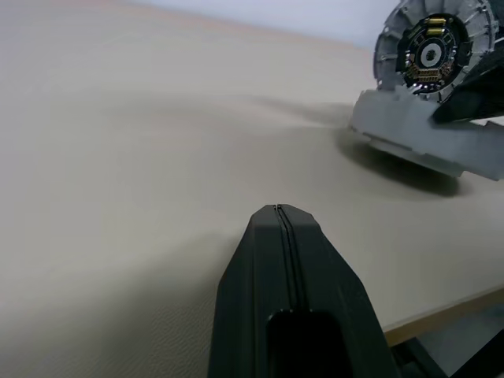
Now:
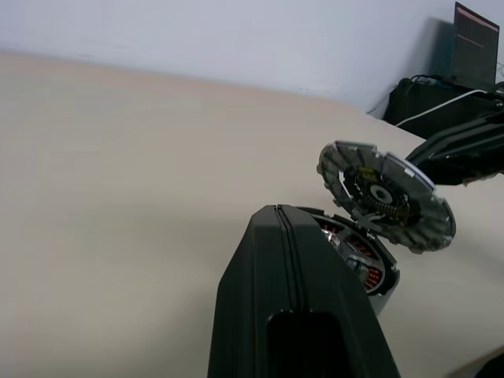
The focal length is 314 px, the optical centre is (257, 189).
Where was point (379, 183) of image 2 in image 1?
moved
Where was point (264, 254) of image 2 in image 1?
on the gripper
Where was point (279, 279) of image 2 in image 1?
on the gripper
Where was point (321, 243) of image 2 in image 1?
on the gripper
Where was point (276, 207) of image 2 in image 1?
on the gripper
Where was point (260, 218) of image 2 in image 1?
on the gripper
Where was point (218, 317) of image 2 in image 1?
on the gripper
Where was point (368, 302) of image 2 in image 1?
on the gripper
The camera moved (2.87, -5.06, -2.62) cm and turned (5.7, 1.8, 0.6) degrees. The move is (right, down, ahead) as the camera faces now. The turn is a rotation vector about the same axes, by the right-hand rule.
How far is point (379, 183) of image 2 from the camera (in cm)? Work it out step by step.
Match in image 1: it moved, so can't triangulate
Depth by eye ≈ 14.3 cm
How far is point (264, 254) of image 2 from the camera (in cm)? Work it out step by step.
Match in image 1: it moves with the camera, so can't triangulate
Depth by eye ≈ 6.8 cm
